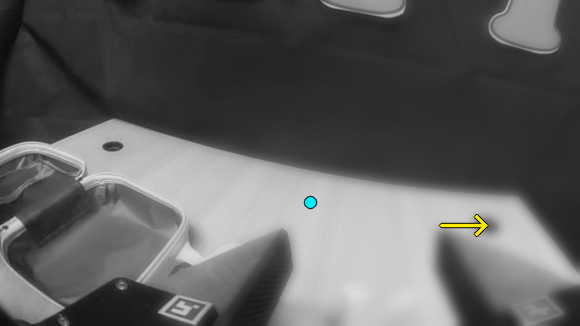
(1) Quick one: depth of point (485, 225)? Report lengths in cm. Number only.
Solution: 51.9
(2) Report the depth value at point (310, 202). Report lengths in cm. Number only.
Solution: 59.3
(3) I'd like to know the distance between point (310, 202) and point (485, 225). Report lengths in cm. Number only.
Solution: 35.2
